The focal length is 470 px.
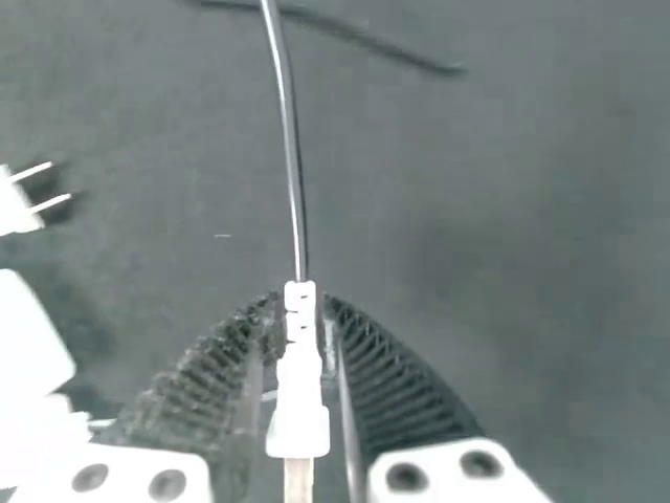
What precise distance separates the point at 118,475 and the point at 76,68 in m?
0.16

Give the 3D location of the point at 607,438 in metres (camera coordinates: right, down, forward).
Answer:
(0.141, 0.098, 0.241)

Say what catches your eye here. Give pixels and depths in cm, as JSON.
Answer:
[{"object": "slim white plug", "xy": [298, 393], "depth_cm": 11.8}]

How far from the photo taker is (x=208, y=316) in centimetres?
20.1

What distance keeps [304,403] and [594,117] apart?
18.2 centimetres

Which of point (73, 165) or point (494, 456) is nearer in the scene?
point (494, 456)

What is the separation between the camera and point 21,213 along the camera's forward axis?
17.6cm

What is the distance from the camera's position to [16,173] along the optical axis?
18.1 cm

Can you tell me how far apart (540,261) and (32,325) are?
0.711 ft

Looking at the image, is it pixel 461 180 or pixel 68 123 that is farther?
pixel 461 180

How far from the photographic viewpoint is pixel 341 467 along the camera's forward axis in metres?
0.22

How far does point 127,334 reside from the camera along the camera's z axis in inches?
7.76

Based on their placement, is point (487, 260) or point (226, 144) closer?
point (226, 144)

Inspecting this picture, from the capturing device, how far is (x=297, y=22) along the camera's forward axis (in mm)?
187

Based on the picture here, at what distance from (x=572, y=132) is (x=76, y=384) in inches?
9.35

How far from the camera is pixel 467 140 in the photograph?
0.671ft

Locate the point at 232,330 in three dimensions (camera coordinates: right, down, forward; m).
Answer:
(-0.023, 0.020, 0.113)

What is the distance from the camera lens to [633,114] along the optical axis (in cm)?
21.4
